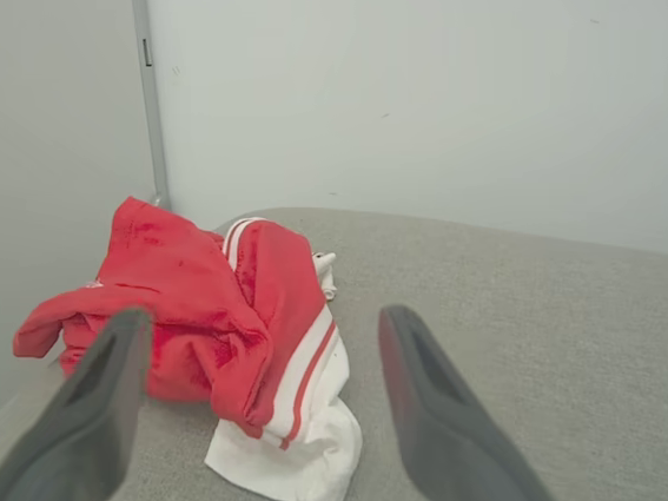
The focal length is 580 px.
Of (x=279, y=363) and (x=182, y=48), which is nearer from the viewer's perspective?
(x=279, y=363)

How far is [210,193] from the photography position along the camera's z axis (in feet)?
2.911

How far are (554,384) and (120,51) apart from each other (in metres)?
0.680

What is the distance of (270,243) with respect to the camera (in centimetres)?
34.0

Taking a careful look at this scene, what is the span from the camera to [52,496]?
0.211ft

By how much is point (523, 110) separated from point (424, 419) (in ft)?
2.157

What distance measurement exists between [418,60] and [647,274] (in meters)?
0.371

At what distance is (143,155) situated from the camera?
0.833 m

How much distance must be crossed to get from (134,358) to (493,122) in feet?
2.181

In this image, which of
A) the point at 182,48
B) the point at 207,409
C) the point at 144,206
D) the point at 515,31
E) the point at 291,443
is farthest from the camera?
the point at 182,48

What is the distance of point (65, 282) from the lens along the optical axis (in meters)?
0.709

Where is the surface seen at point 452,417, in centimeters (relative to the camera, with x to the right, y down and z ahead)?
(1.6, 2.3, 7.8)

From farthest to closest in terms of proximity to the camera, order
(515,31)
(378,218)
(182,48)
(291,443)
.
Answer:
(182,48) > (515,31) > (378,218) > (291,443)

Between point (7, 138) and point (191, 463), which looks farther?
point (7, 138)

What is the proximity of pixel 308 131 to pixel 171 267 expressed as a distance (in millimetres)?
475

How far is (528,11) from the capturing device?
64.0 centimetres

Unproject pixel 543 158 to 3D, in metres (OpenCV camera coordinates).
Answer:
(0.238, -0.105, 0.691)

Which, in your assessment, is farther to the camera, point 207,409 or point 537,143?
point 537,143

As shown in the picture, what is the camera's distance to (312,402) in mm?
271

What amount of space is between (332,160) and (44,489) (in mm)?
741

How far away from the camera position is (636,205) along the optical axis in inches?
26.54

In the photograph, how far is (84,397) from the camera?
0.079 metres

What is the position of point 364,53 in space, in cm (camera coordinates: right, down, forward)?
(3.4, -23.8, 71.7)
